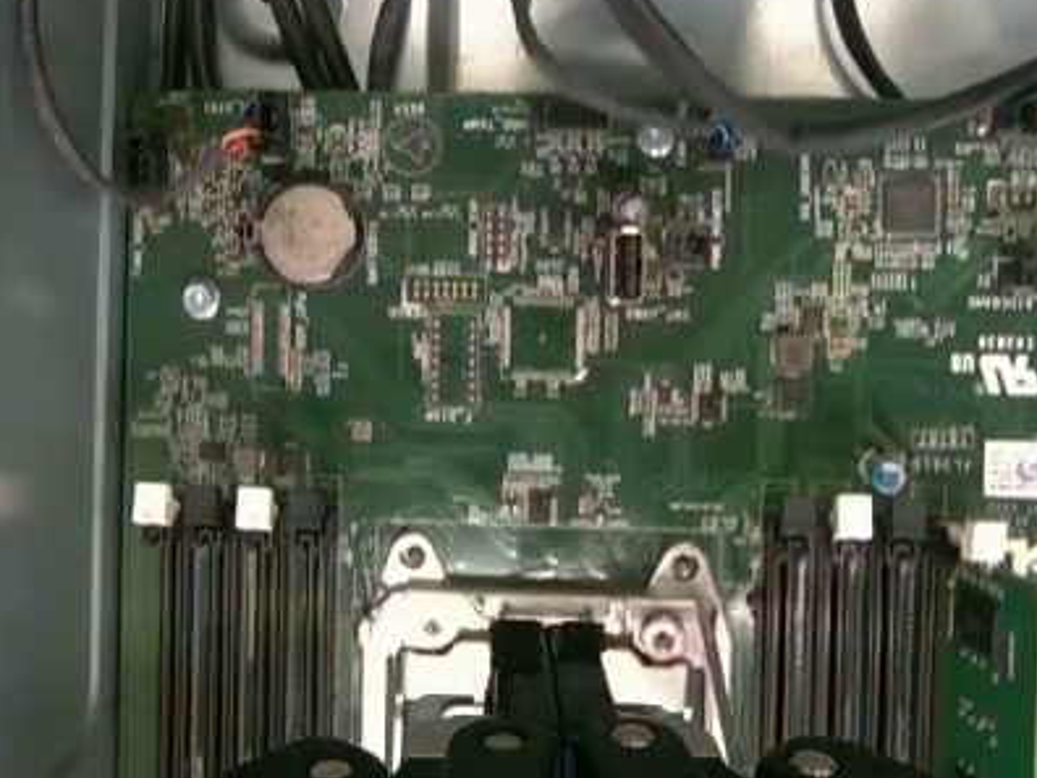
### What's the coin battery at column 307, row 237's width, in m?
0.020 m.

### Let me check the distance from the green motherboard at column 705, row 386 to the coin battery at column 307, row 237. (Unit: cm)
8.7 cm.

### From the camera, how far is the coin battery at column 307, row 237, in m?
0.212 m.

